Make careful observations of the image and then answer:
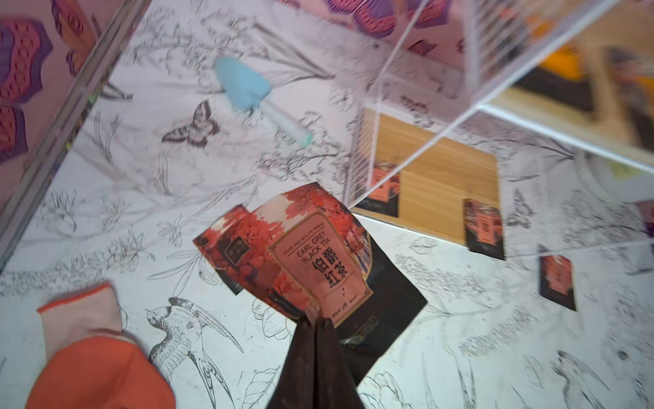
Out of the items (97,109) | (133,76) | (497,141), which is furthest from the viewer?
(497,141)

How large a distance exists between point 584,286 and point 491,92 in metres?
0.54

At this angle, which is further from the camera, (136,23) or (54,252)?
(136,23)

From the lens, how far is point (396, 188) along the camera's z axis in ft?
1.27

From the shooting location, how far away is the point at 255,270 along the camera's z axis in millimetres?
105

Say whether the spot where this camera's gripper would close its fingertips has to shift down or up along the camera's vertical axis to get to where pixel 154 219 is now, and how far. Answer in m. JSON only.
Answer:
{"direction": "up", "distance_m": 0.027}

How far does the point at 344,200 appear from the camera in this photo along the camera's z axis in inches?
14.71

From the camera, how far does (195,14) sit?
419mm

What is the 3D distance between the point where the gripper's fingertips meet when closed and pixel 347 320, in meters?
0.01

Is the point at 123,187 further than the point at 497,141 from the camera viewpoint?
No

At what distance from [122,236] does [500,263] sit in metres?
0.59

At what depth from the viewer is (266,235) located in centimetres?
11.0

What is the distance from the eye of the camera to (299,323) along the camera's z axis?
9.0cm

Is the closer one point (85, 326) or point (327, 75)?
point (85, 326)

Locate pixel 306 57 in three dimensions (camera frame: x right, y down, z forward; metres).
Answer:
(-0.020, -0.260, 0.447)

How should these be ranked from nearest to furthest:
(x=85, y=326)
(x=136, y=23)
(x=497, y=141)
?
(x=85, y=326) < (x=136, y=23) < (x=497, y=141)

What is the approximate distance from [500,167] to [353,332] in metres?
0.54

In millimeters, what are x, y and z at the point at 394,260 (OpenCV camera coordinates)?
(126, 90, 367)

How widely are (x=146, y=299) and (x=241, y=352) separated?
0.432ft

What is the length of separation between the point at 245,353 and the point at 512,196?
547 mm

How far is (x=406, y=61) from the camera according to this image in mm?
511

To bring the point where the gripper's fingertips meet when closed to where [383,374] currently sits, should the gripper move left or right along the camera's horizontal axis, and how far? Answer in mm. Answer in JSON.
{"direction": "right", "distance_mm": 93}

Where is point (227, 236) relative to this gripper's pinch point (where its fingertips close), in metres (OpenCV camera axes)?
(-0.043, -0.034, 0.015)

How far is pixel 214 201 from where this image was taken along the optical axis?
331mm

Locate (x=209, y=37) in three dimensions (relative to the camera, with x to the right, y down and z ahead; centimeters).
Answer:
(-19.1, -27.4, 41.1)

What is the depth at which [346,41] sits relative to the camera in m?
0.49

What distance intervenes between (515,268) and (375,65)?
454mm
